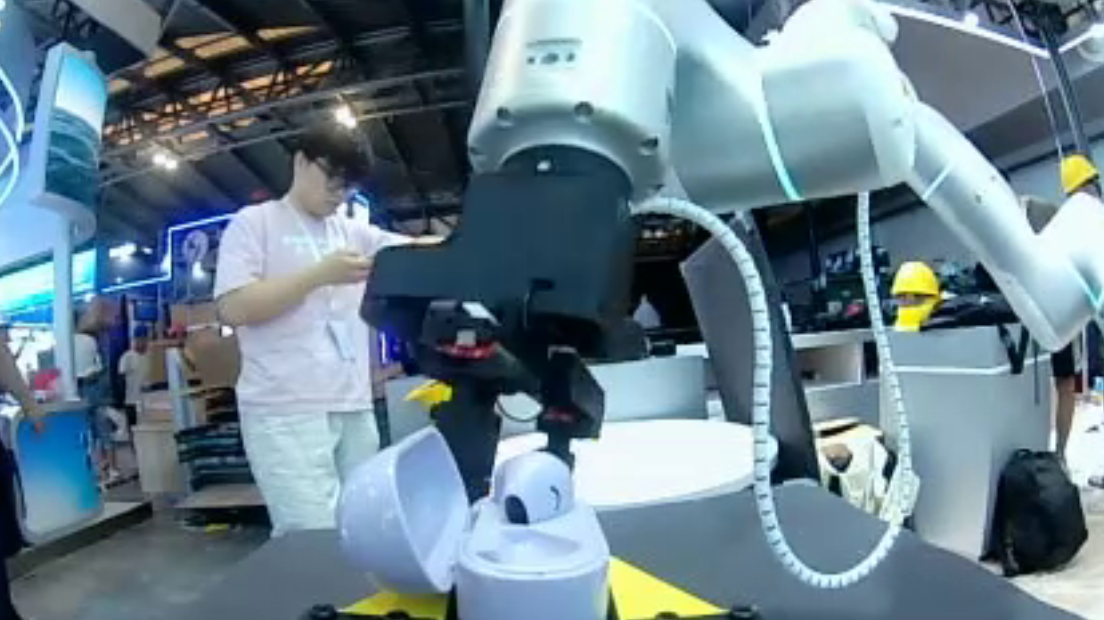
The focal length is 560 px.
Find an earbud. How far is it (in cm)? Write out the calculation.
Pixel: (533, 485)
Edges: (493, 487), (573, 487)
Size in the image = 573 - 493 = 80 px
Real size ≈ 1.4 cm
Distance = focal length × real size / size in the image = 560 × 1.4 / 80 = 9.8 cm
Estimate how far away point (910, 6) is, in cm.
276.4
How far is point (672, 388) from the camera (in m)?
1.45
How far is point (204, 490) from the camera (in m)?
2.90
